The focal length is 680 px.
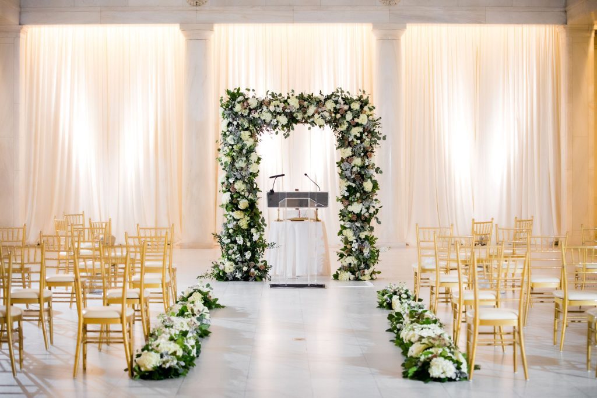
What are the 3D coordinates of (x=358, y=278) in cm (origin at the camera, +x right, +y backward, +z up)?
(93, -1066, -123)

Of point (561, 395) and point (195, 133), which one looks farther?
point (195, 133)

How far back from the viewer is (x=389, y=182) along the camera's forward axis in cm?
1492

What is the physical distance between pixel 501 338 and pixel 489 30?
11690 mm

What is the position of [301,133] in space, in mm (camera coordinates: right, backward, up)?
(76, -16281, 1567)

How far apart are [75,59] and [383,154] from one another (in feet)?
24.9

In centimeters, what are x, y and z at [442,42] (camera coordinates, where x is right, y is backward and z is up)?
(344, -1631, 372)

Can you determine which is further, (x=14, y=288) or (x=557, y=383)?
(x=14, y=288)

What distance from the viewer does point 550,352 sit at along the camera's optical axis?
6.29 meters

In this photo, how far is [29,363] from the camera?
5883 mm

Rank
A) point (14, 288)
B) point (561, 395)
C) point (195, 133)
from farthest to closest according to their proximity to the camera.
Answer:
point (195, 133)
point (14, 288)
point (561, 395)

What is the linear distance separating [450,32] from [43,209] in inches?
412

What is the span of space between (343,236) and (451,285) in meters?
3.36

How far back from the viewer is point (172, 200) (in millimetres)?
16172

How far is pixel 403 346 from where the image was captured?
618 centimetres

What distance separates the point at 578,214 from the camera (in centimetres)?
1528

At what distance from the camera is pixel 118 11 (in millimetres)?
14953

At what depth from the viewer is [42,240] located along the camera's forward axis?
693 cm

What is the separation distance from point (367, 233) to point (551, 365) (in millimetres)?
4988

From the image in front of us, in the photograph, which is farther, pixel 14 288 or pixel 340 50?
pixel 340 50

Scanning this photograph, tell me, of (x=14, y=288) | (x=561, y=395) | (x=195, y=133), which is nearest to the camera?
(x=561, y=395)

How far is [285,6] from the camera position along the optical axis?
14938 millimetres

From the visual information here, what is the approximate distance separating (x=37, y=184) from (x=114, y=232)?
2.09 metres
